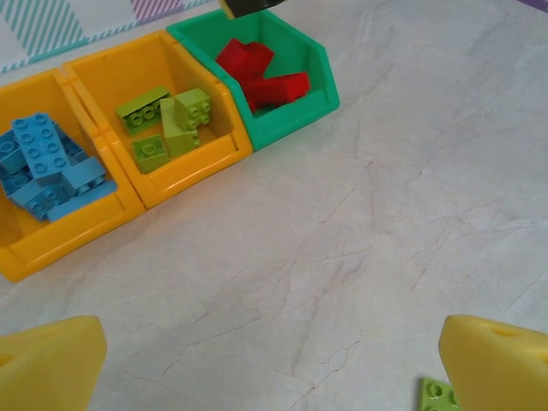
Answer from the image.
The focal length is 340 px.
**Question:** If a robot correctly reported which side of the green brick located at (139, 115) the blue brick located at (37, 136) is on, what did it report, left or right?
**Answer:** left

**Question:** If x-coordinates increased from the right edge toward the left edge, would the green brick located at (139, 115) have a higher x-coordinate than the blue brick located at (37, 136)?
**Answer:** no

